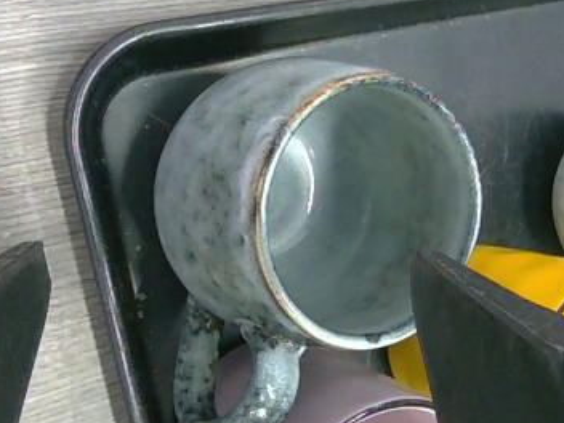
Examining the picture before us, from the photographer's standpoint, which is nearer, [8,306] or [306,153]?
[8,306]

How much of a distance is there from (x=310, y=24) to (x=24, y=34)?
107mm

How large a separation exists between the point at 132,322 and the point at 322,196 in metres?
0.09

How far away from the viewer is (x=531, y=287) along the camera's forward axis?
0.24 m

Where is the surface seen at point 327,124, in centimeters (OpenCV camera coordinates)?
(1.7, -3.4, 24.2)

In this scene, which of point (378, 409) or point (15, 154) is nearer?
point (378, 409)

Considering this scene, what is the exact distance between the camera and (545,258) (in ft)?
0.86

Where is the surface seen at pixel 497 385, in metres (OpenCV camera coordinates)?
(0.035, 0.028, 0.104)

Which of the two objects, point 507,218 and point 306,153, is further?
point 507,218

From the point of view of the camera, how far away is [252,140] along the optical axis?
0.546 ft

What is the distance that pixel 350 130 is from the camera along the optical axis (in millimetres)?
236

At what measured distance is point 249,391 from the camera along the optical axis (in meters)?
0.18

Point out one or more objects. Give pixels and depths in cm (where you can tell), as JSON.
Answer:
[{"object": "grey-green cup", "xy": [318, 201], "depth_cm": 25.7}, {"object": "yellow-orange cup", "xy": [558, 295]}]

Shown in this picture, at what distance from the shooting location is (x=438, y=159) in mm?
206

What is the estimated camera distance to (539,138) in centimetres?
33.4

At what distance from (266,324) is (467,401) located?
75mm

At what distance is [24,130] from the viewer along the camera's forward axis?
212mm

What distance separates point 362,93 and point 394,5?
7.7cm
